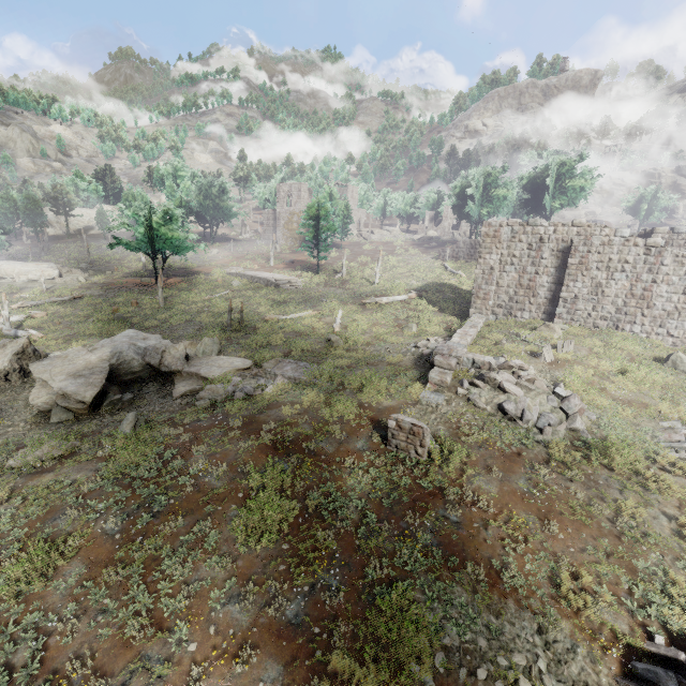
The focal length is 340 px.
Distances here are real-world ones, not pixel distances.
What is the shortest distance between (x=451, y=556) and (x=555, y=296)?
1864cm

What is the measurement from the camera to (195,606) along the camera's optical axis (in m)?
7.18

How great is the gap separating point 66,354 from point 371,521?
17.8m

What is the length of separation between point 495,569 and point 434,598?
1708 mm

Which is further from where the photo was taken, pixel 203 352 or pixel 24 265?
pixel 24 265

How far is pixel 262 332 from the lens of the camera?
2330cm

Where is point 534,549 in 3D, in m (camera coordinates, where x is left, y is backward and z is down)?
(-4.72, -8.46, 5.09)

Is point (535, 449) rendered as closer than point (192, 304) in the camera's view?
Yes

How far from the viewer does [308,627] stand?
6918mm

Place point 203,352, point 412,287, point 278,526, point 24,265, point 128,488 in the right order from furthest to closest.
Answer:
point 24,265 → point 412,287 → point 203,352 → point 128,488 → point 278,526

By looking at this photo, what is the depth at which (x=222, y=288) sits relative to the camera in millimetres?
40219

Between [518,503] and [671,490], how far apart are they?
483 cm

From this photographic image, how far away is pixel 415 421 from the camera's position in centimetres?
1070

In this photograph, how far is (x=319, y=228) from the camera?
41.2m

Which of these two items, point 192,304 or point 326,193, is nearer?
point 192,304

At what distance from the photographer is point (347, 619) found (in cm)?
705

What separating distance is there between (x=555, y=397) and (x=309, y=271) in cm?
3509

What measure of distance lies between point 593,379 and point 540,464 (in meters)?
6.79

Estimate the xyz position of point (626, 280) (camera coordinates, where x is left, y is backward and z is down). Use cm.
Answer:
(-1605, -1942, -355)

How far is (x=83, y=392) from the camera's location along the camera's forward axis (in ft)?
47.7

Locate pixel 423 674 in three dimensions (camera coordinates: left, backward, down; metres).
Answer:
(-1.45, -6.13, 5.93)

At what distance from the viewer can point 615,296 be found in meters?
19.8

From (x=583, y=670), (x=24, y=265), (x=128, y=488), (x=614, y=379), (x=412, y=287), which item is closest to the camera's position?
(x=583, y=670)
